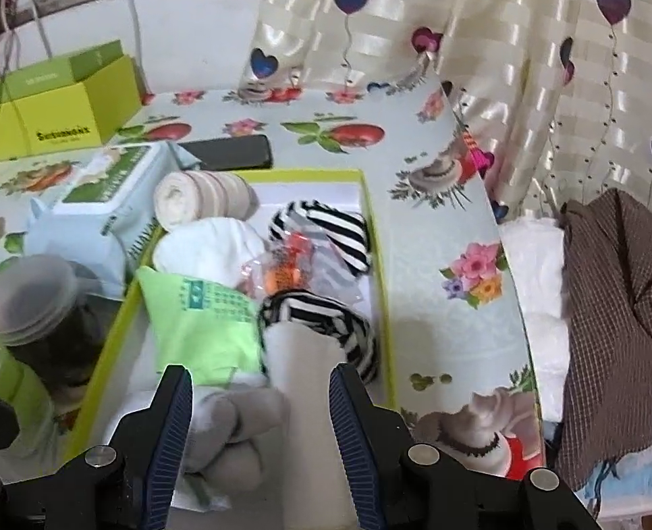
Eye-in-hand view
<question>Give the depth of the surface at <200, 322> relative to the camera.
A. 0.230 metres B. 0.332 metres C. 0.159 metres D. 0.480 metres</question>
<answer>A</answer>
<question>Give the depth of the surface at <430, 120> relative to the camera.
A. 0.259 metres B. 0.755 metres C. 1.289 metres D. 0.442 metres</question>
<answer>D</answer>
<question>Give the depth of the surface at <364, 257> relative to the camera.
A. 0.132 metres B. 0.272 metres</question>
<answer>B</answer>
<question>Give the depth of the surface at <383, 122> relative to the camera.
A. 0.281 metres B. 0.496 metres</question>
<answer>B</answer>
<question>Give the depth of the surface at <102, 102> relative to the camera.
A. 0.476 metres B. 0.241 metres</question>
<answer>A</answer>
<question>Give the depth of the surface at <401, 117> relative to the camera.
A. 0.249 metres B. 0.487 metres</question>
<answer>B</answer>
